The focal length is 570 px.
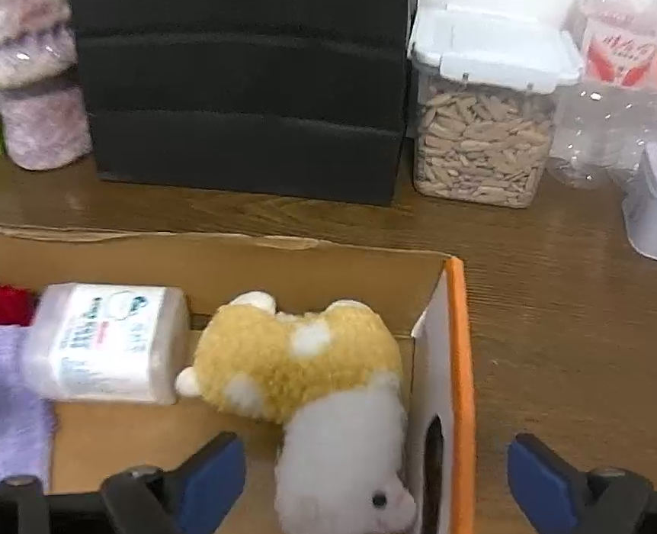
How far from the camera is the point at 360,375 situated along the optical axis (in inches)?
9.95

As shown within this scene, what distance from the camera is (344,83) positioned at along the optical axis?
14.72 inches

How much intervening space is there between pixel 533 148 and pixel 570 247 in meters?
0.079

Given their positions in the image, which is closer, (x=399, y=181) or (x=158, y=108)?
(x=158, y=108)

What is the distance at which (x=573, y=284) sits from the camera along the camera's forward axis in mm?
367

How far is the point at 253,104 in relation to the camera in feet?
1.310

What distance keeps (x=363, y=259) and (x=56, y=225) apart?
27.8 centimetres

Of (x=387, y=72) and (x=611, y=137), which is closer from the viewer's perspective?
(x=387, y=72)

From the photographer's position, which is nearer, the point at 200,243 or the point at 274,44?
the point at 200,243

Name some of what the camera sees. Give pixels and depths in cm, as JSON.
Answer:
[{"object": "seed jar", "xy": [484, 110], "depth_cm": 37.4}, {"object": "white wipes pack", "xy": [110, 342], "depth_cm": 28.1}, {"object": "yellow-and-white plush dog", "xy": [317, 391], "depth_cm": 25.2}, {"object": "orange-edged cardboard box", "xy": [457, 337], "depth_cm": 24.5}]

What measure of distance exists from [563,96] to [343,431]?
0.886ft

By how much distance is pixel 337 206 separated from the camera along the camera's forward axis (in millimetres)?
437

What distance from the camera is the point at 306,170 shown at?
1.399ft

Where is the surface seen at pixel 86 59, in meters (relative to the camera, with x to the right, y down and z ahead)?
(-0.191, -0.163, 0.395)

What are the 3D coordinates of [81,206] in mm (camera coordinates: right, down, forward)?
(-208, -53, 443)

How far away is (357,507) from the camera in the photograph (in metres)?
0.222

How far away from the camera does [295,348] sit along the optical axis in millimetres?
264

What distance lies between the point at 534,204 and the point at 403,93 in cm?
14.5
